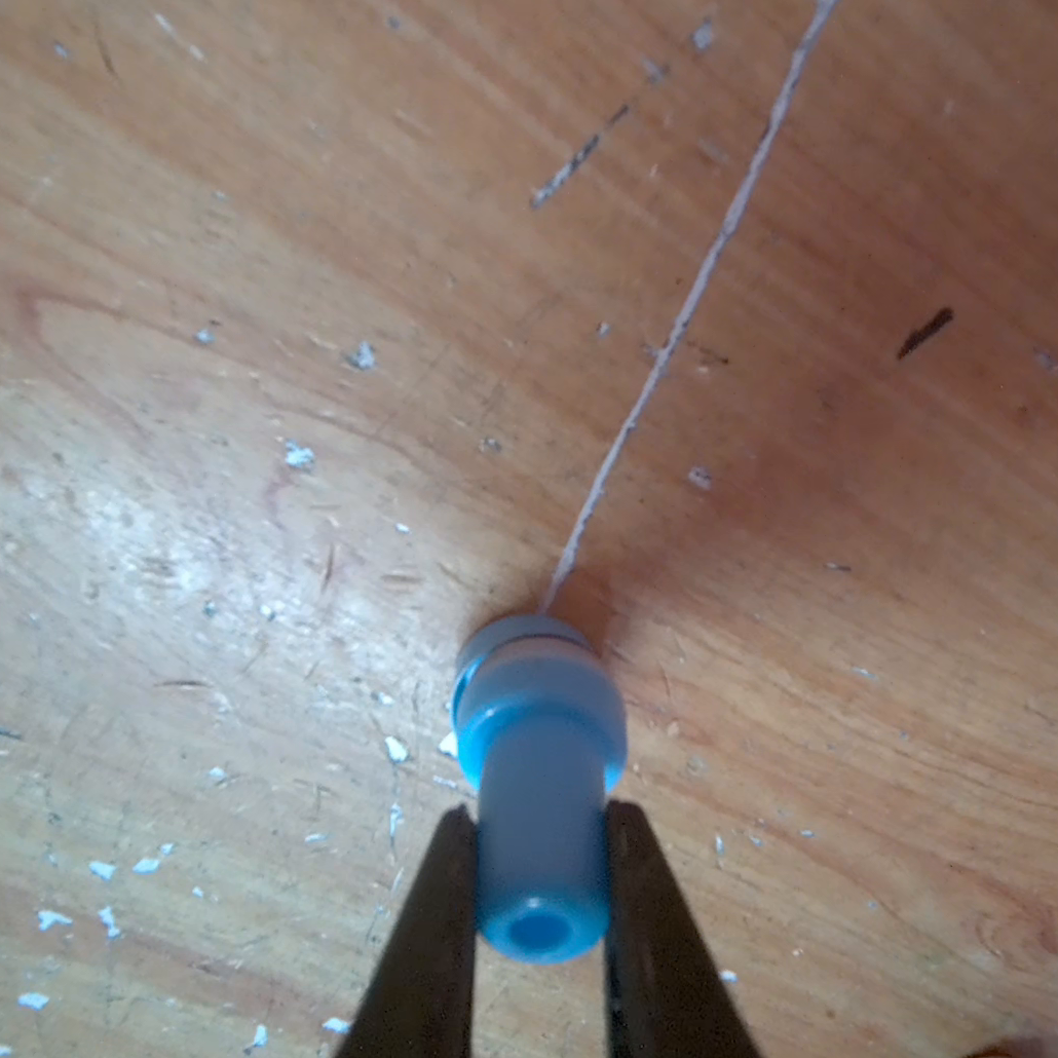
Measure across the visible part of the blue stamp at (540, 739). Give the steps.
True size ≈ 4.7 cm
Endpoints: (525, 615), (569, 959)
Size in pixels = √((569 - 525)² + (959 - 615)²) = 347 px
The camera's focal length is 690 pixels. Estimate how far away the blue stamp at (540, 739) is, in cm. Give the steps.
Depth = focal length · true size / size in pixels = 690 · 4.7 / 347 = 9.3 cm
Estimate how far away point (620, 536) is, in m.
0.114
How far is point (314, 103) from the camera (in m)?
0.091
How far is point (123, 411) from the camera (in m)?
0.103
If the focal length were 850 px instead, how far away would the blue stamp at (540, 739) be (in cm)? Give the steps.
Depth = focal length · true size / size in pixels = 850 · 4.7 / 347 = 11.5 cm
